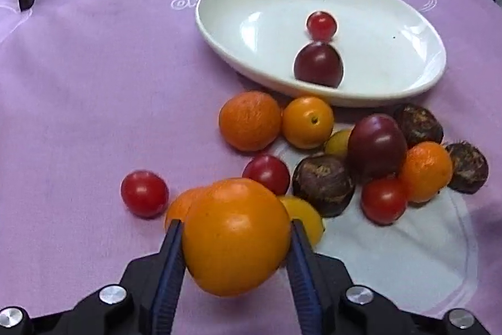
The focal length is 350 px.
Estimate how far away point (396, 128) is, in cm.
19.9
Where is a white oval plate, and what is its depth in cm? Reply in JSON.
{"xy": [403, 11], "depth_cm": 35.6}
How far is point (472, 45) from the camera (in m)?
0.355
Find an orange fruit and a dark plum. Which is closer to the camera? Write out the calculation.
Orange fruit: pixel (234, 245), depth ≈ 9.7 cm
Dark plum: pixel (317, 65), depth ≈ 25.6 cm
Depths: 9.7 < 25.6
Closer to the camera: orange fruit
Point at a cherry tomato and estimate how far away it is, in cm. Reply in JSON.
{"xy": [322, 25], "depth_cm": 32.1}
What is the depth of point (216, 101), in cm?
28.3
